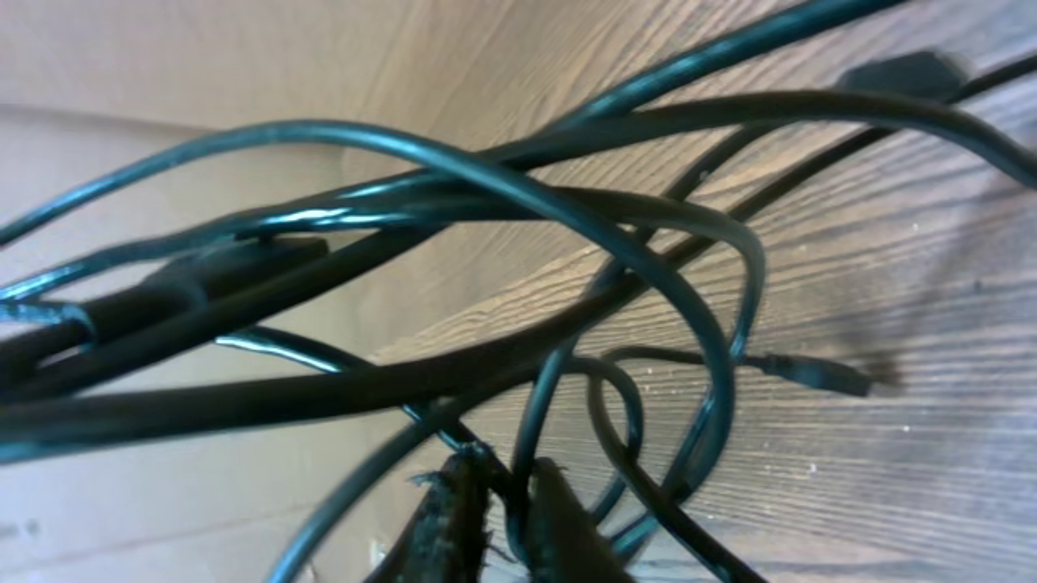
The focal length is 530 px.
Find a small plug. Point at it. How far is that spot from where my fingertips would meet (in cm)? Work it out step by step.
Where the fingertips would meet: at (512, 482), depth ≈ 9.5 cm
Small plug: at (827, 376), depth ≈ 21.1 cm
Forward = object depth - fingertip depth = 21.1 - 9.5 = 11.6 cm
Right of the fingertips ≈ 12.7 cm
Down from the fingertips ≈ 0.1 cm
Straight-line distance = √(forward² + right² + down²) = √(11.6² + 12.7² + 0.1²) = 17.2 cm
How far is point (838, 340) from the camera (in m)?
0.208
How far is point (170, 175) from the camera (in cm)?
85.1
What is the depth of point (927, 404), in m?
0.183
